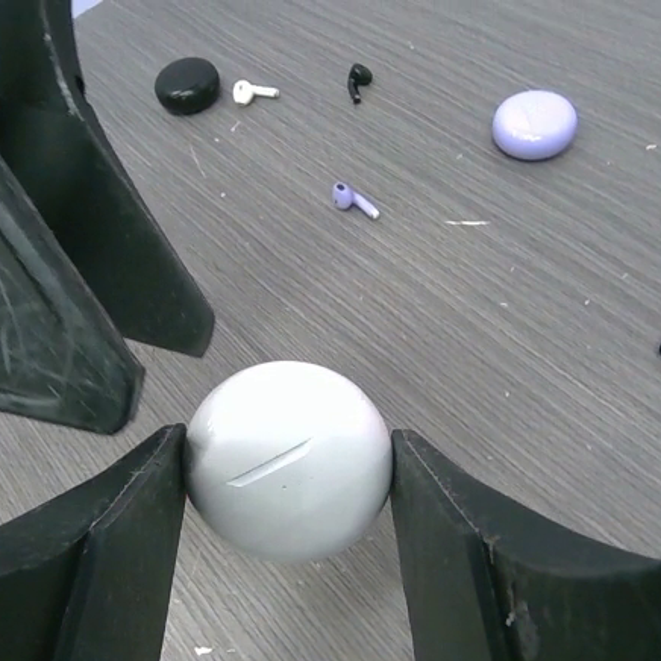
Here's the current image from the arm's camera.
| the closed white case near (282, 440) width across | 4.7cm |
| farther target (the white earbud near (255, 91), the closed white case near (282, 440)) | the white earbud |
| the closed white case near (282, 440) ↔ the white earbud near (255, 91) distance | 37.9cm |
